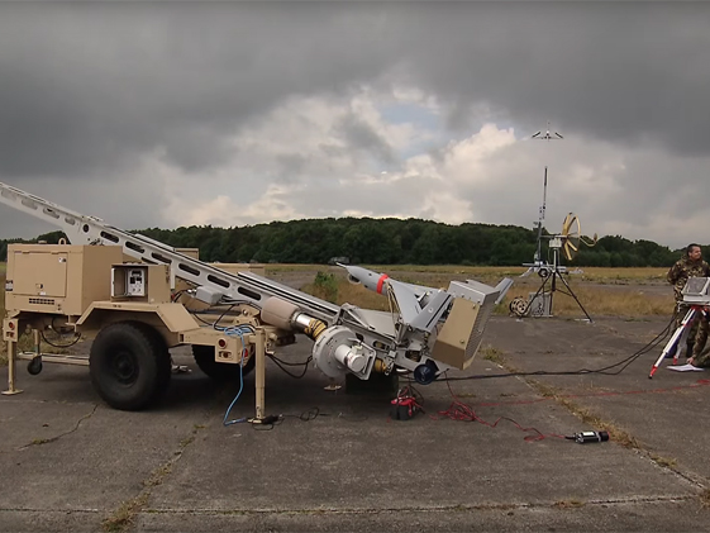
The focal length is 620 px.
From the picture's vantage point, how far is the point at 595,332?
608 inches

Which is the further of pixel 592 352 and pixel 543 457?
pixel 592 352

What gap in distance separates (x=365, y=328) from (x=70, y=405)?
3.56m

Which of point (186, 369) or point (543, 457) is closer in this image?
point (543, 457)

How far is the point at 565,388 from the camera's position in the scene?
8.64 metres

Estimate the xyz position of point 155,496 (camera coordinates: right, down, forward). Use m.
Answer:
(-1.45, 1.67, 4.54)

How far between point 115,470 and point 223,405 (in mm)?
2290

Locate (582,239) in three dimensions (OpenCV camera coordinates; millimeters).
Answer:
(6178, -719, 16846)

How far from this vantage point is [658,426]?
22.0 feet

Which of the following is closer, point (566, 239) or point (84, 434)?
point (84, 434)

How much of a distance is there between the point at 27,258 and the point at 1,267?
237ft

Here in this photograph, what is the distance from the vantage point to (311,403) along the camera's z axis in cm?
750

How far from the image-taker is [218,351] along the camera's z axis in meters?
6.61

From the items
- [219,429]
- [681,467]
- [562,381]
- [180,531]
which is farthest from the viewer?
[562,381]

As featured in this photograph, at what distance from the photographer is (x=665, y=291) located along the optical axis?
111 ft

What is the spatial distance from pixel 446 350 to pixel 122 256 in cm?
406

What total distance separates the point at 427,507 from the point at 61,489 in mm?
2713

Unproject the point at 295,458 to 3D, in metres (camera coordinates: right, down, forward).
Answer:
(-0.52, 1.68, 5.43)

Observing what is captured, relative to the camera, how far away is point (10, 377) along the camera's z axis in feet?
25.6

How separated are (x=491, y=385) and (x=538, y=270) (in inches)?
392

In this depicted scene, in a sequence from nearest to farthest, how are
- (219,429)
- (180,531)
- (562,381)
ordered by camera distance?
(180,531) → (219,429) → (562,381)

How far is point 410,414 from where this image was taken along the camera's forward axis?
6.75m

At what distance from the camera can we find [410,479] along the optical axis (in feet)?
16.3
